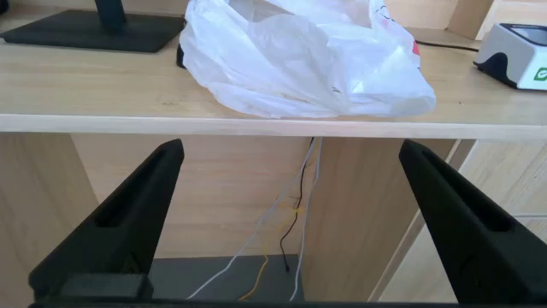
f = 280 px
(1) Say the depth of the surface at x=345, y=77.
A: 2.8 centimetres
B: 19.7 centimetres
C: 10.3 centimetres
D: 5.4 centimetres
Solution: B
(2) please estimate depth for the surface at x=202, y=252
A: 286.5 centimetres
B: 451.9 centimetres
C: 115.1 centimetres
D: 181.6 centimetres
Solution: C
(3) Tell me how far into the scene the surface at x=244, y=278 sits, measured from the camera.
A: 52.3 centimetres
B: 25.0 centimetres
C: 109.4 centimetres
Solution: C
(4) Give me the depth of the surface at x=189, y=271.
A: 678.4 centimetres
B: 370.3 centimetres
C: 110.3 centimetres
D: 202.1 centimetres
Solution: C
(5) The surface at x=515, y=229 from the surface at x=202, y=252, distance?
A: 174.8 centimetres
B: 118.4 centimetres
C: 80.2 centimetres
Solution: B
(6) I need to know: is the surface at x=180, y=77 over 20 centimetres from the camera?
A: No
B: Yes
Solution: B
